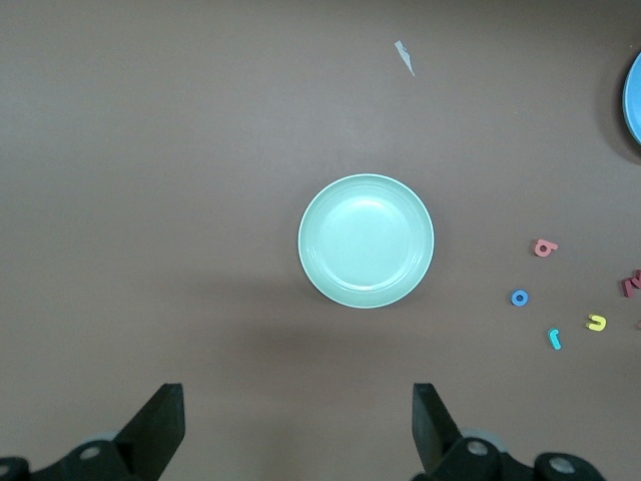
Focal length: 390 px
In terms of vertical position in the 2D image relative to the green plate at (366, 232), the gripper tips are further down.
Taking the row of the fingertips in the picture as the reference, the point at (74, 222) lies above it.
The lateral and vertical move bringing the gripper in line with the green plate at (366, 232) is 7 centimeters to the right and 4 centimeters up.
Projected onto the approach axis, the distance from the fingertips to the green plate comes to 42 centimeters.
